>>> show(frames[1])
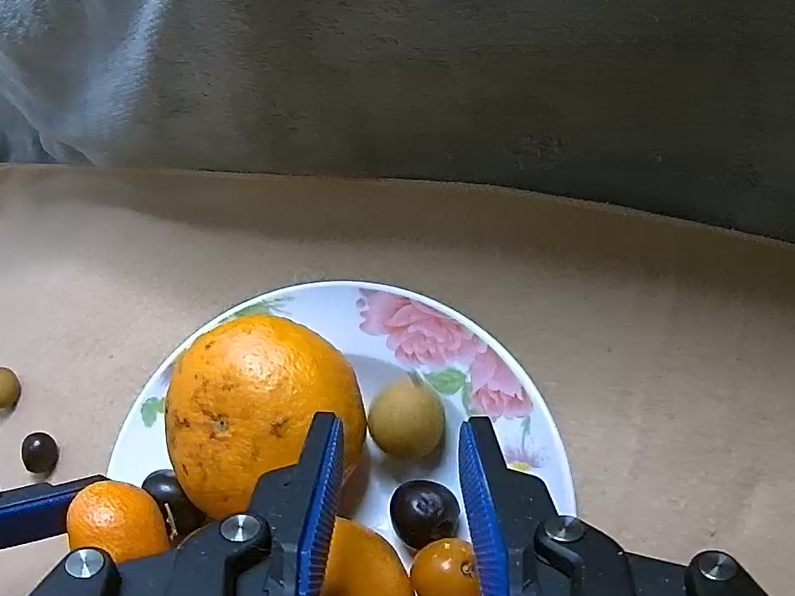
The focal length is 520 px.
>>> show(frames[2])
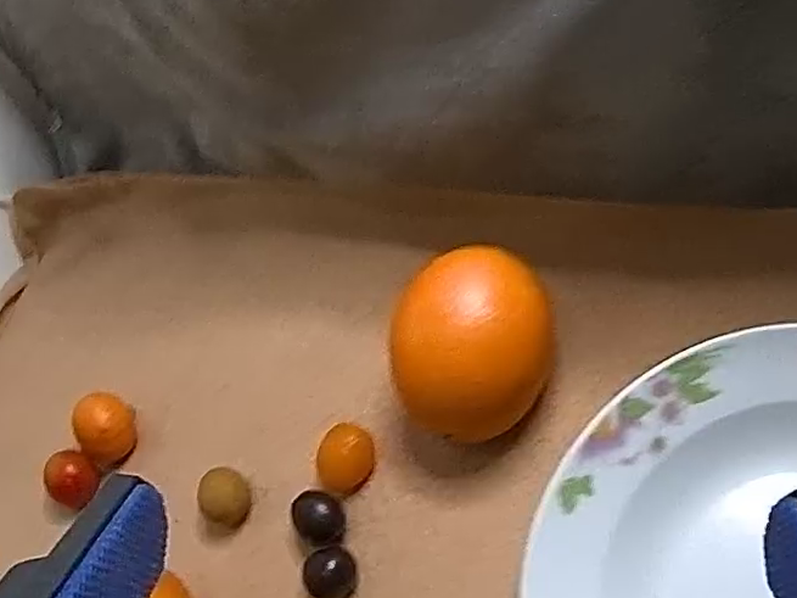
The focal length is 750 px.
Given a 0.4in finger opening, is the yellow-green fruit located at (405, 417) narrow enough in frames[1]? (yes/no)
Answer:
no
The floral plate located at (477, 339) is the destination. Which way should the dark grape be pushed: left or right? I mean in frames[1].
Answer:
right
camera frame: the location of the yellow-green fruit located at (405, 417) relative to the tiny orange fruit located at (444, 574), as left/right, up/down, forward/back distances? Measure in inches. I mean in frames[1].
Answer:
0.5in to the left / 1.7in up / 1.0in forward
